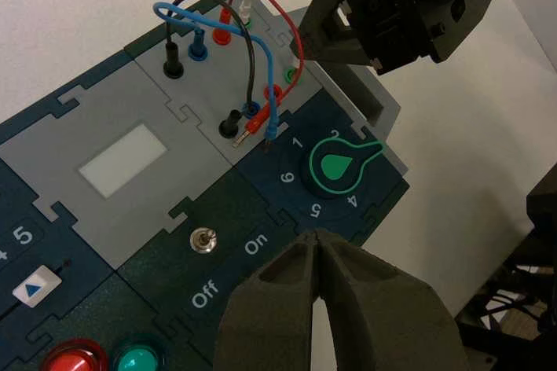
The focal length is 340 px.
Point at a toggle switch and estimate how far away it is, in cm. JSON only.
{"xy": [203, 240], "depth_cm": 22.3}
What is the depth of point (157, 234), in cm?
21.6
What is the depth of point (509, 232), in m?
0.41
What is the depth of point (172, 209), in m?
0.22
